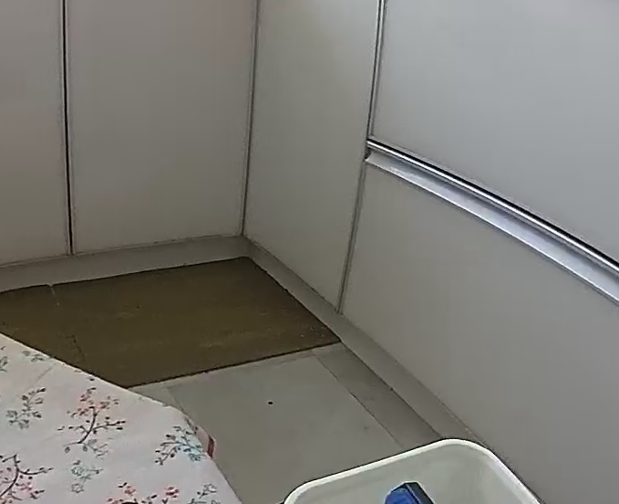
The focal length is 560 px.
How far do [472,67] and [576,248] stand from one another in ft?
0.89

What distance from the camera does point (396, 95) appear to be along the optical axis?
844 millimetres

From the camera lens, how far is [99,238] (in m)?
1.12

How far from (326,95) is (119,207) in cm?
48.4

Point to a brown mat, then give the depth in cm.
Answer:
(186,325), 107.3 cm

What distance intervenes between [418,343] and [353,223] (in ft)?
0.78

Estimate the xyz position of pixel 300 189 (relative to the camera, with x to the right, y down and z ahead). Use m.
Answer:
(-0.015, -0.121, 1.096)

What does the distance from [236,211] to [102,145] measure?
0.36 m

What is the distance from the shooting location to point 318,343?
1.10 m

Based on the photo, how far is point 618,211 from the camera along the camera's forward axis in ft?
1.86

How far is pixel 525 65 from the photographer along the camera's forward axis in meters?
0.65

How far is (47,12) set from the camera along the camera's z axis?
88.6cm

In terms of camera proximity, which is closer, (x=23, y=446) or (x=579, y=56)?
(x=23, y=446)

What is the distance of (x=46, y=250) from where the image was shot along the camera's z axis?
1062 mm

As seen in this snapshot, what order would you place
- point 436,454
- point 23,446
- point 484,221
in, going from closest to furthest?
point 23,446, point 436,454, point 484,221

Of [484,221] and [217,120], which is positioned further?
[217,120]

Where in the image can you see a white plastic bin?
[514,498]

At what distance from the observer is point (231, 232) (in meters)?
1.30

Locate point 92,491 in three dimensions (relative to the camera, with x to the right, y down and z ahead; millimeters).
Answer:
(-154, 175, 363)
